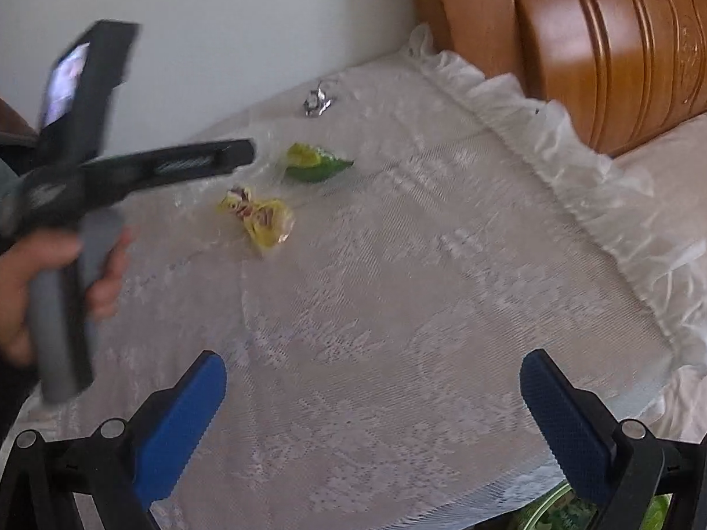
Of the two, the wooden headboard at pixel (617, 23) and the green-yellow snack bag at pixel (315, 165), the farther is the wooden headboard.
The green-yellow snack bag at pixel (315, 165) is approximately four centimetres in width.
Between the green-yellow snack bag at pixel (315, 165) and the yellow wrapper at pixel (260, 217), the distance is eight centimetres.
